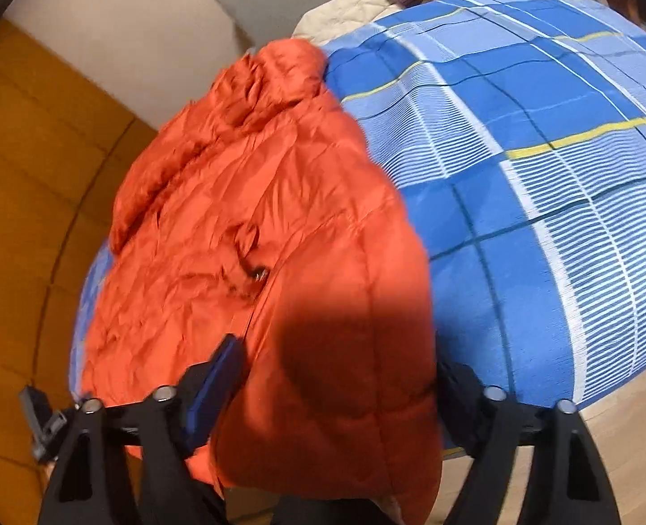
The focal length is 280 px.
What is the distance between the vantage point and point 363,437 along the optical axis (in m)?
0.092

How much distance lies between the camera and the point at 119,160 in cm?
113.9

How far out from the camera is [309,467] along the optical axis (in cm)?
9.2

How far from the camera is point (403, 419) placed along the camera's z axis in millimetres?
90

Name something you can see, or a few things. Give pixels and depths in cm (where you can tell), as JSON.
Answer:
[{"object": "orange wooden wardrobe", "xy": [16, 191]}, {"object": "blue checked sheet", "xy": [531, 169], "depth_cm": 12.6}]

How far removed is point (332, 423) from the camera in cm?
9.5

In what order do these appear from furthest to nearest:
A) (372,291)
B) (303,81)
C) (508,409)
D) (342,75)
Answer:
1. (342,75)
2. (303,81)
3. (372,291)
4. (508,409)

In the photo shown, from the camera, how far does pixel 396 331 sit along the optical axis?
0.104 m

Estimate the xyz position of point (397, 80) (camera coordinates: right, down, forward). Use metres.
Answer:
(0.075, -0.187, 0.233)

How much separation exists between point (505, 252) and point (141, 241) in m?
0.394

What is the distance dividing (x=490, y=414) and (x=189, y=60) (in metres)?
1.709

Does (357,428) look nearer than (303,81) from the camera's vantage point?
Yes

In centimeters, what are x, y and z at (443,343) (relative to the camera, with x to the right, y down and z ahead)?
(5.8, 3.9, 12.0)

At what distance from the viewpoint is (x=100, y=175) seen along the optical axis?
1027mm

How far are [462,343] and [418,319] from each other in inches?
1.27

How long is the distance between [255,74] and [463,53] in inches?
9.51

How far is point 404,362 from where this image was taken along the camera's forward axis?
0.323 feet

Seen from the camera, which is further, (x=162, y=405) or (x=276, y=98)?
(x=276, y=98)
